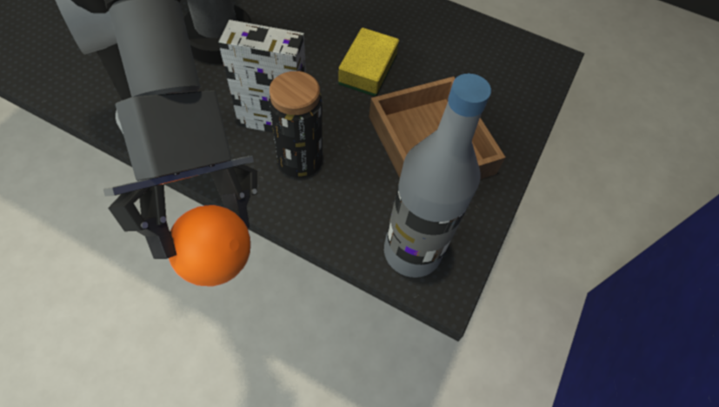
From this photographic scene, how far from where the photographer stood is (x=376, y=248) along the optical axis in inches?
25.27

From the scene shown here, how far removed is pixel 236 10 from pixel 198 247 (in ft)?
1.814

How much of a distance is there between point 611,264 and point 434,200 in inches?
48.93

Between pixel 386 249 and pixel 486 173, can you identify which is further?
pixel 486 173

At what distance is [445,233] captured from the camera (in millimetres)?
524

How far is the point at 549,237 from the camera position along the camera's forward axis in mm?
1516

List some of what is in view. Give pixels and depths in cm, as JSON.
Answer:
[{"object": "jar", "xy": [296, 123], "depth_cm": 58.0}, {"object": "box", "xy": [257, 67], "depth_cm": 61.4}, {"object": "bottle", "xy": [437, 183], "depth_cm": 45.2}, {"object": "sponge", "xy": [368, 62], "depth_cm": 75.7}]

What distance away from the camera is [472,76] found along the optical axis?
15.33 inches

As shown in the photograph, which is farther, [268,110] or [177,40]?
[268,110]

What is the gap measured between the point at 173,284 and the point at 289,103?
0.981 metres

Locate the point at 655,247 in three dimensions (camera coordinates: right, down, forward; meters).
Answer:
(0.671, 0.099, 1.117)

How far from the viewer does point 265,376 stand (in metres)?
1.265

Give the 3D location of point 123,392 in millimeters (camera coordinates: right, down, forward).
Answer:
(-584, 469, 1228)

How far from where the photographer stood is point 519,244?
1.497 meters

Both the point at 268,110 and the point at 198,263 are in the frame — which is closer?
the point at 198,263

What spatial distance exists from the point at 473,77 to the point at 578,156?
4.750 ft

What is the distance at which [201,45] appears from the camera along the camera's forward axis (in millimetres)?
757

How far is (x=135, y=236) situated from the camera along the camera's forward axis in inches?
56.59
